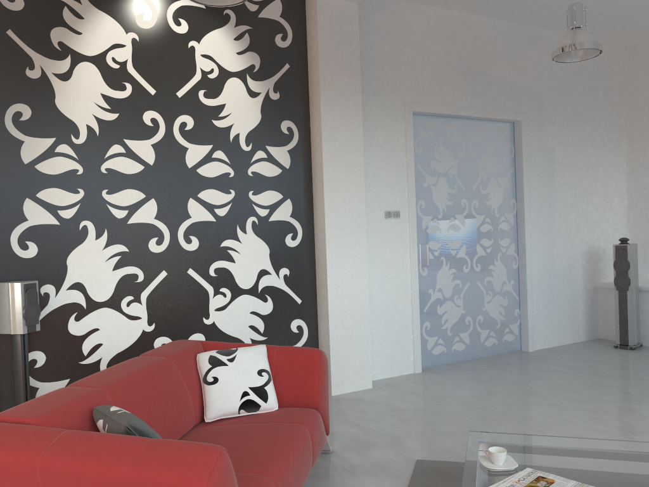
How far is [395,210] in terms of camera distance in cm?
520

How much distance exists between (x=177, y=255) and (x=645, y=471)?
3230 millimetres

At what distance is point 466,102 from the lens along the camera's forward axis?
5637 millimetres

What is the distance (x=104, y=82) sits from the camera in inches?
158

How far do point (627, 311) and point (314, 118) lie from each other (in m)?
3.91

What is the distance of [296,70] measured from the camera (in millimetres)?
4741

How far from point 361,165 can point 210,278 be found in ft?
5.22

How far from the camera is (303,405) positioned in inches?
124

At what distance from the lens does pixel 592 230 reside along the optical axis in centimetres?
654

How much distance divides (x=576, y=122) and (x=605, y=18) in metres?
1.11

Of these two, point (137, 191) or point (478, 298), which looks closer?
point (137, 191)

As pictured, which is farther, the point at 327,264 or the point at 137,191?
the point at 327,264

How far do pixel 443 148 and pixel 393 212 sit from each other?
3.13 ft

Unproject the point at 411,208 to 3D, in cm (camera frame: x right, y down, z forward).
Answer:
(82, -33, 528)

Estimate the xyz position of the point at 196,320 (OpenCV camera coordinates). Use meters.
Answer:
(-0.99, 0.59, 4.33)

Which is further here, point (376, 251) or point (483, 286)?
point (483, 286)

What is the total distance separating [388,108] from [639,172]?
3.53 metres

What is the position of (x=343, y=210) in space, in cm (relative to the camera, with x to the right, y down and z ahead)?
(16, -27, 472)

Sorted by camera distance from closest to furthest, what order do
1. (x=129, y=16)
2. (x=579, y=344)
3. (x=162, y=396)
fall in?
(x=162, y=396), (x=129, y=16), (x=579, y=344)

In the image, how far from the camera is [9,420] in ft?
6.54

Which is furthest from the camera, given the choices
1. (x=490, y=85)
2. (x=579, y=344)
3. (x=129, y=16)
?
(x=579, y=344)

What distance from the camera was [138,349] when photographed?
412 centimetres

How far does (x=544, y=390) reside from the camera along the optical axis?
15.0 feet
